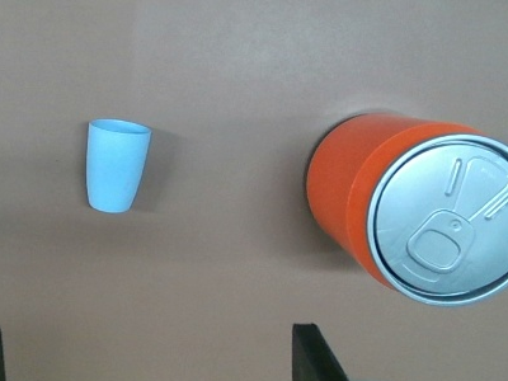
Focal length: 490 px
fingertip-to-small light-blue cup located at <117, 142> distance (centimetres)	42.8
